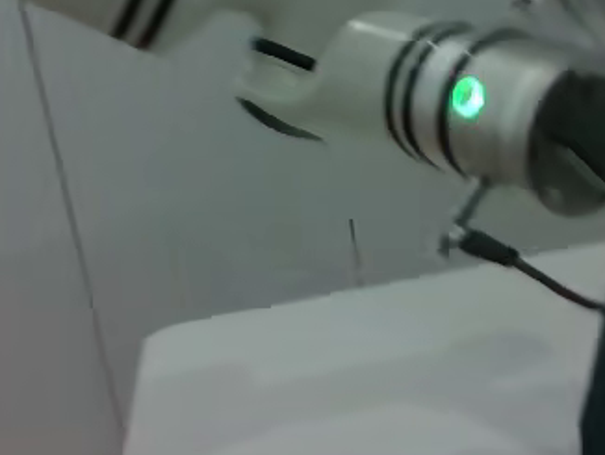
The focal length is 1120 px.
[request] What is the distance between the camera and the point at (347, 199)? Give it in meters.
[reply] 1.569 meters
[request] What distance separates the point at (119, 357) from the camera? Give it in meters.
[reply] 1.671 meters
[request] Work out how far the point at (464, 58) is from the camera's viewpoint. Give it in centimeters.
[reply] 38.3 centimeters
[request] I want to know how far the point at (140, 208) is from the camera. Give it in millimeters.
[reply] 1598 millimeters
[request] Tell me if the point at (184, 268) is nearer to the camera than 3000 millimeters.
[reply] Yes
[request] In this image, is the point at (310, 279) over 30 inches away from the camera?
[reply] Yes
